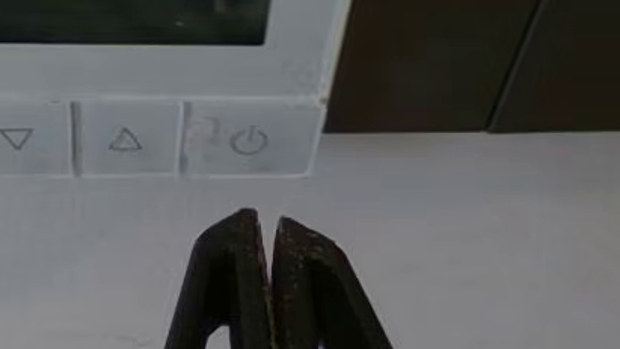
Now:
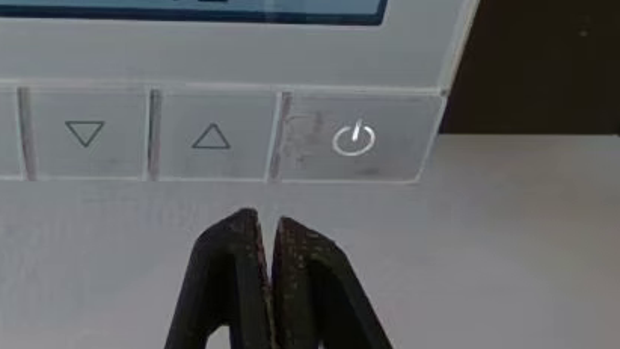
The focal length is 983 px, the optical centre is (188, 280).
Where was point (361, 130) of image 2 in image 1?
[254, 133]
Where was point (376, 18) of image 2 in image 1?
[259, 40]
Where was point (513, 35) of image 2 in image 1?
[384, 48]
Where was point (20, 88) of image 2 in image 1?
out of view
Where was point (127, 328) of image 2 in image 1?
[68, 306]
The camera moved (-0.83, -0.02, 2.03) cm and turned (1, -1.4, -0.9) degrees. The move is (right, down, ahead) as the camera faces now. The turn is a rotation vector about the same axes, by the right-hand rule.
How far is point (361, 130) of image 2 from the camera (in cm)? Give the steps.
Match in image 1: (254, 133)
Lens distortion: small
With the camera's turn undone = (254, 133) rotated by (-1, 1.4, 0.9) degrees = (280, 151)
Shift in x = 280 − 361 = -81 px
Pixels from centre = 280 − 188 = 92 px
Depth = (focal length × move right − pixels from centre × move ahead) / shift = (983 × (-0.83) − 92 × 2.03) / (-81) = (-815.89 − 186.76) / (-81) = -1002.65 / (-81) = 12.4 cm
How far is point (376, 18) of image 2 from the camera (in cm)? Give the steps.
Match in image 1: (259, 40)
Lens distortion: small
With the camera's turn undone = (259, 40) rotated by (-1, 1.4, 0.9) degrees = (286, 59)
Shift in x = 286 − 376 = -90 px
Pixels from centre = 286 − 188 = 98 px
Depth = (focal length × move right − pixels from centre × move ahead) / shift = (983 × (-0.83) − 98 × 2.03) / (-90) = (-815.89 − 198.94) / (-90) = -1014.83 / (-90) = 11.3 cm
